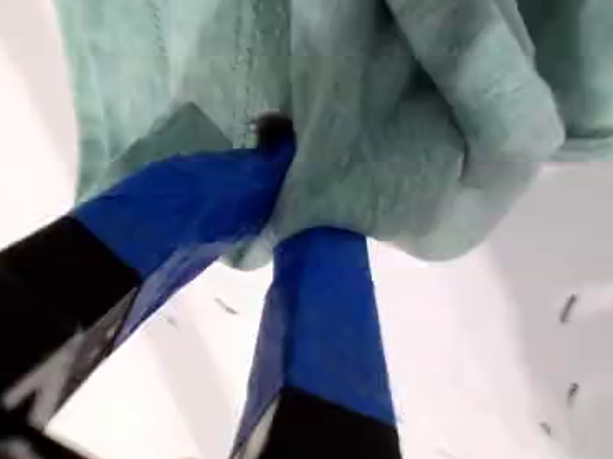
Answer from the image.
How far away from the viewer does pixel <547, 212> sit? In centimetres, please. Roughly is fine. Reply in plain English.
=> The camera sees pixel <547, 212> at a depth of 25 cm.
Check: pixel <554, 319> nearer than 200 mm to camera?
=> no
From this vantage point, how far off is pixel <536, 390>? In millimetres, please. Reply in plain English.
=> From the lens, pixel <536, 390> is about 278 mm away.
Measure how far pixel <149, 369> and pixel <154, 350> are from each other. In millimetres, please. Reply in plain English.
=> Going straight from pixel <149, 369> to pixel <154, 350> covers 12 mm.
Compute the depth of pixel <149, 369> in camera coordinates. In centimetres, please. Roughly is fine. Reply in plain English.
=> From the viewpoint of this photo, pixel <149, 369> is 36 cm away.
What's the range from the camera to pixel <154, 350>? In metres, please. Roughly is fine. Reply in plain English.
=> The camera is separated from pixel <154, 350> by 0.36 m.
